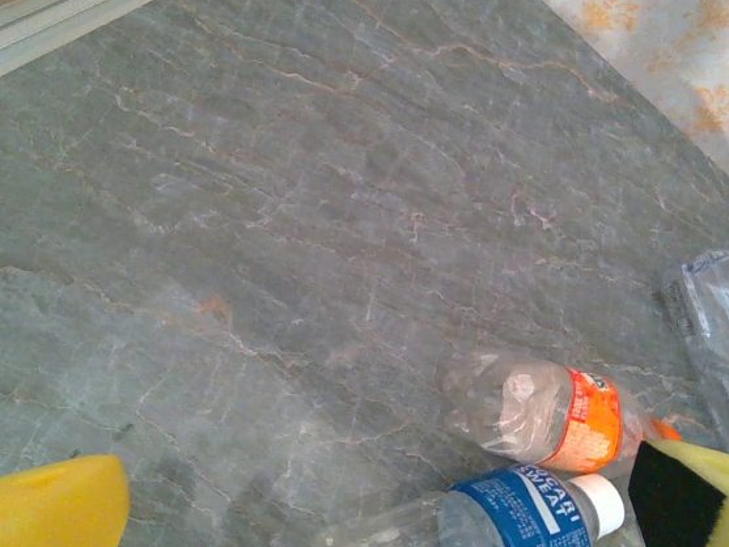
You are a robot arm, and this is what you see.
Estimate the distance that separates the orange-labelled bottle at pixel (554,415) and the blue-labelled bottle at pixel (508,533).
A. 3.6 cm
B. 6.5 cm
B.
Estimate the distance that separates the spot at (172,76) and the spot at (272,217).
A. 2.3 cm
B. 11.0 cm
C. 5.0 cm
B.
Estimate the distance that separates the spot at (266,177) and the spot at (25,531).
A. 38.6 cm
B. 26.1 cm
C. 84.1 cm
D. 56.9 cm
B.
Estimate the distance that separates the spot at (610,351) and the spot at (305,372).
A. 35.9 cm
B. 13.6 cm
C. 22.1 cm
C.
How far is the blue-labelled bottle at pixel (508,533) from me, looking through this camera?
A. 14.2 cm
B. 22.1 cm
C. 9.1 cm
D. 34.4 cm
B.
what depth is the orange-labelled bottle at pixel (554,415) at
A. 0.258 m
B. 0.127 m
A.
